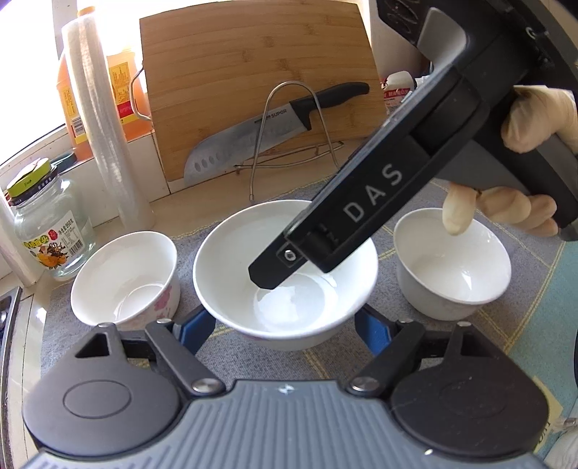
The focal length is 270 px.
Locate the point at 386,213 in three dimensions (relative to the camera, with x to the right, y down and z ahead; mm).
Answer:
(29, -8, 73)

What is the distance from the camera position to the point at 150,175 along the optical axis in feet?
1.22

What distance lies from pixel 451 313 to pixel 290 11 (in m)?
0.44

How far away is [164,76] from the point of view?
27.3cm

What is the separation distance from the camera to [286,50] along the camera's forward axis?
0.31m

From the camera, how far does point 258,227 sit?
190 mm

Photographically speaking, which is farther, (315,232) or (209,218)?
(209,218)

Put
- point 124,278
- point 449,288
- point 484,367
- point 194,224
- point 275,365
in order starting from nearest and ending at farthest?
point 484,367, point 275,365, point 449,288, point 124,278, point 194,224

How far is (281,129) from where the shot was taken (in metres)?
0.34

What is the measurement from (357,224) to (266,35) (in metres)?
0.36

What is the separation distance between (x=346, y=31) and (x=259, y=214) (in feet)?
1.21

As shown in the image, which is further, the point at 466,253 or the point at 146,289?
the point at 146,289

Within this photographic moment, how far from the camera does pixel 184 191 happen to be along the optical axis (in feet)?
1.33

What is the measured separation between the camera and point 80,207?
0.905 feet

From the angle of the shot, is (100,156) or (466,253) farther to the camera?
(100,156)

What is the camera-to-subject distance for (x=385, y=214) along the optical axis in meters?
0.07

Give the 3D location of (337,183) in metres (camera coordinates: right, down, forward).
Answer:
(0.014, -0.016, 0.074)

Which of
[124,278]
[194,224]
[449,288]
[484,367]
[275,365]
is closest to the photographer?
[484,367]

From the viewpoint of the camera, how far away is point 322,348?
0.19 m

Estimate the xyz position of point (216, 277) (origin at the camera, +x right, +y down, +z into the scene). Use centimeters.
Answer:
(-4.2, 2.2, 16.1)

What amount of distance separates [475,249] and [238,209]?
28.0cm

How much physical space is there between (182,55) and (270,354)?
36.1 cm

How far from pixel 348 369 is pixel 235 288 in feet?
0.33
